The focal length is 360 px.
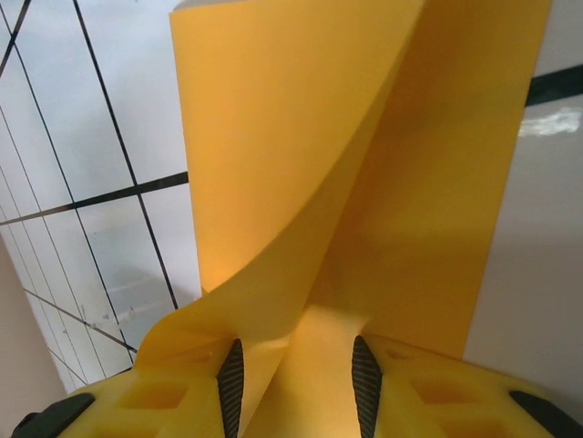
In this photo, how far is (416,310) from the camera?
78 mm

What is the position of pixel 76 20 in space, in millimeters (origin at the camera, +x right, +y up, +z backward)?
(-87, 82, -145)

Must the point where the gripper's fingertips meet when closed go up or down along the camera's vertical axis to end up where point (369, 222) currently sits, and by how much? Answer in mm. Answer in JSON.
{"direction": "up", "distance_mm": 35}

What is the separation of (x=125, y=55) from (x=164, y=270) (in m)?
0.09

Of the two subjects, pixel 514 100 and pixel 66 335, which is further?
pixel 66 335

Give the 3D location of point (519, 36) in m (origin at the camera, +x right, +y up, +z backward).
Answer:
(0.033, 0.027, -0.052)

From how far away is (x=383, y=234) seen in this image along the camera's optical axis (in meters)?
0.08

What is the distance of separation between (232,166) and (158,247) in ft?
0.24

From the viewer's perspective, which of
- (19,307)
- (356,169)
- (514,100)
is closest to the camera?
(514,100)

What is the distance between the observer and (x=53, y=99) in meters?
0.19

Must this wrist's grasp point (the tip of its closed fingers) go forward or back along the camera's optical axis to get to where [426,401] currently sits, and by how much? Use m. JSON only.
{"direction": "back", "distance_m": 0.024}

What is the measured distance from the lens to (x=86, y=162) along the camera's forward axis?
0.19 m

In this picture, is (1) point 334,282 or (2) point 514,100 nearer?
(2) point 514,100

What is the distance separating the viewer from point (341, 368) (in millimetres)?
100

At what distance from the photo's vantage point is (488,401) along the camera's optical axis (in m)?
0.06

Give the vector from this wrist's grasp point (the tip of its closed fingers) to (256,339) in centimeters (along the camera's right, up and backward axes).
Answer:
(-1.2, 0.2, -0.7)

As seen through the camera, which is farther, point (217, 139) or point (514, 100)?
point (217, 139)

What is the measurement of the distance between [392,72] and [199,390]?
0.07 metres

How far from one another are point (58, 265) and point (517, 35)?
1.192ft

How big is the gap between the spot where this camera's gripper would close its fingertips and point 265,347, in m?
0.02

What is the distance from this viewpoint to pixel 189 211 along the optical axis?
131 mm

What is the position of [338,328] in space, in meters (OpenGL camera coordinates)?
(0.013, -0.028, -0.096)

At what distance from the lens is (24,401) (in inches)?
21.69

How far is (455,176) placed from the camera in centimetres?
6.4

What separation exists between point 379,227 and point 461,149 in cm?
2.4

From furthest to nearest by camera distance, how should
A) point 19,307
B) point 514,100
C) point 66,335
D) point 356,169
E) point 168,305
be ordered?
point 19,307 → point 66,335 → point 168,305 → point 356,169 → point 514,100

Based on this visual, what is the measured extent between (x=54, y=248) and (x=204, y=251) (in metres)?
0.25
